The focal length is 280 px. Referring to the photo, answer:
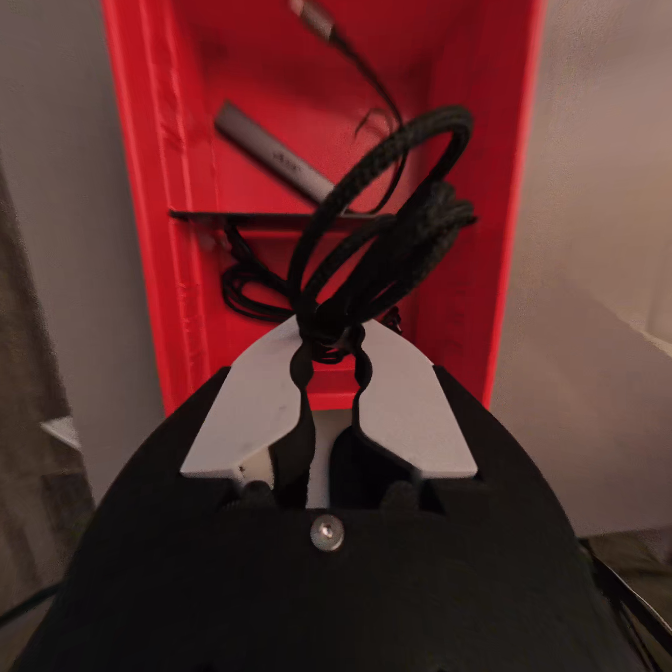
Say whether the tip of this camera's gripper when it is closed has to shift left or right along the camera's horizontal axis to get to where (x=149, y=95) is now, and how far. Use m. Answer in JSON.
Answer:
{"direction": "left", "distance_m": 0.101}

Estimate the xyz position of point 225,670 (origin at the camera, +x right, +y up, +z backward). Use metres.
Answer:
(-0.014, -0.044, -0.037)

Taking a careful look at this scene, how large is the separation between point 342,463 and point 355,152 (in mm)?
298

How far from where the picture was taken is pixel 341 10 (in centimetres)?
18.2

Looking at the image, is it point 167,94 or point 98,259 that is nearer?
point 167,94

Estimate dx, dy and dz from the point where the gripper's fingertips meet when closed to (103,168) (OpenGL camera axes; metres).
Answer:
(-0.188, 0.127, -0.085)

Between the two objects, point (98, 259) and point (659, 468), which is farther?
point (659, 468)

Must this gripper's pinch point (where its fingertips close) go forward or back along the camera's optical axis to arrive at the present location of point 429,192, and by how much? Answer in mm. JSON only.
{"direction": "back", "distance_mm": 73}

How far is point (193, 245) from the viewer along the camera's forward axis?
200 mm

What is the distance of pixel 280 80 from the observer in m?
0.225

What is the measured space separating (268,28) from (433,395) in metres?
0.264

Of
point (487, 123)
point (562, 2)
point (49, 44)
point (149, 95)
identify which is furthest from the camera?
point (562, 2)

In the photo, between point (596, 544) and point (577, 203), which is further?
point (596, 544)

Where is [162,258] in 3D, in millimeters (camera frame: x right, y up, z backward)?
(-102, 45, -165)

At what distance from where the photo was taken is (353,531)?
0.164ft

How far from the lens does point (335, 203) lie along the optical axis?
0.251 feet

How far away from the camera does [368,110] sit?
0.236m

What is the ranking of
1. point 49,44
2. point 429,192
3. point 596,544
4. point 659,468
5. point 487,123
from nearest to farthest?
1. point 429,192
2. point 487,123
3. point 49,44
4. point 659,468
5. point 596,544

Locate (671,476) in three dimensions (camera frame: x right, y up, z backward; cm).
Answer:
(42.5, -17.8, -35.7)

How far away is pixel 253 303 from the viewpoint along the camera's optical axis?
0.848ft

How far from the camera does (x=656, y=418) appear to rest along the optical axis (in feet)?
1.104

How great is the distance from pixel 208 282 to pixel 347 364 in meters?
0.147

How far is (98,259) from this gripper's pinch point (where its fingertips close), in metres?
0.234

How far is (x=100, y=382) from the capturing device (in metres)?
0.266

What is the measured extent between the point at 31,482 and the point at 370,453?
61.36 inches

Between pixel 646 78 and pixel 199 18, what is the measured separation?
1.239ft

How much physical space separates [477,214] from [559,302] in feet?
0.582
